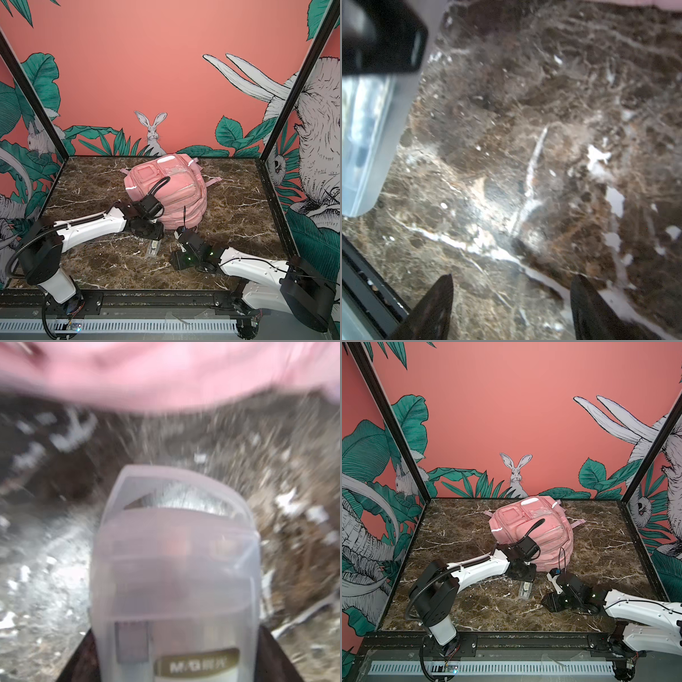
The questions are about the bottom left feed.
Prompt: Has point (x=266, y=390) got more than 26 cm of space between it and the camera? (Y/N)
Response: N

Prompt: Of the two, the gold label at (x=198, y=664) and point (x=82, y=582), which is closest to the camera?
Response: The gold label at (x=198, y=664)

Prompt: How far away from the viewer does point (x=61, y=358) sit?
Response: 6.3 cm

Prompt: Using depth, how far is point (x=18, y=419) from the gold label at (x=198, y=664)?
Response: 10.9 cm

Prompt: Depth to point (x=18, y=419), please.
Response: 12.3 cm

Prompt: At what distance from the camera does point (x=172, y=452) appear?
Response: 14.5 cm

